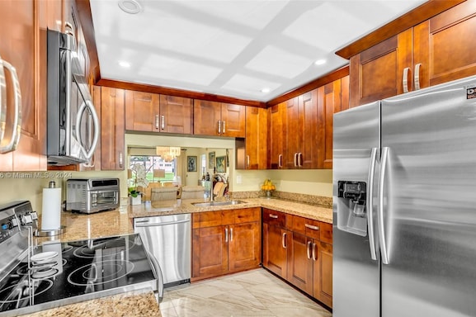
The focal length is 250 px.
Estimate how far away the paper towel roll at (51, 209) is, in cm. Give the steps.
Edge pixels: (52, 187), (50, 231)
Real size ≈ 29.9 cm
Size in pixels = sqrt((52 - 50)^2 + (231 - 187)^2) = 44 px
Distance from the camera = focal length * real size / size in pixels = 250 * 29.9 / 44 = 169.9 cm
